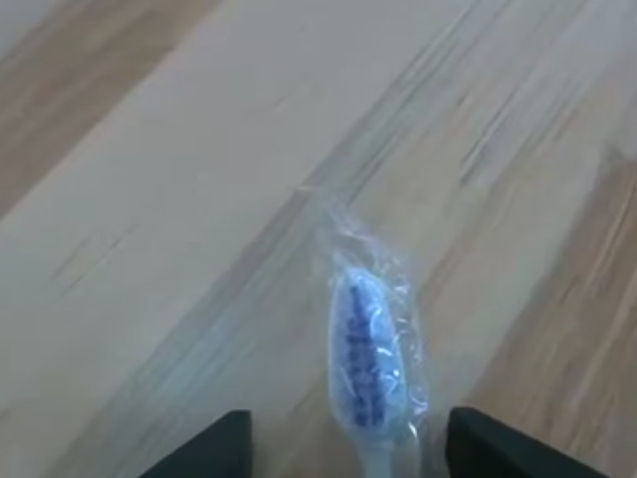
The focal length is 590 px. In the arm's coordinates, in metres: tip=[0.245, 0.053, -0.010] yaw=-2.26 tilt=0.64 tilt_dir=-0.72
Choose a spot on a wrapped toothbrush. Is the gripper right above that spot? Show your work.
Wrapped toothbrush: at (367, 379)
Where the gripper would land: (357, 424)
Error right in the picture ≈ 0.001 m
Error up in the picture ≈ 0.006 m
Picture right, in the arm's axes = (cos(yaw), sin(yaw)) = (cos(-2.26), sin(-2.26)) = (-0.636, -0.772)
Picture up, in the arm's axes = (-sin(yaw), cos(yaw)) = (0.772, -0.636)
Move = error right * picture right + error up * picture up = 0.001 * (-0.636, -0.772) + 0.006 * (0.772, -0.636) = (0.004, -0.005) m
Target = tip + move = (0.245, 0.053) + (0.004, -0.005) = (0.249, 0.048) m
Distance to move = sqrt(0.004^2 + (-0.005)^2) = 0.006 m
Lined up (within 0.02 m)? 0.006 < 0.02, so yes
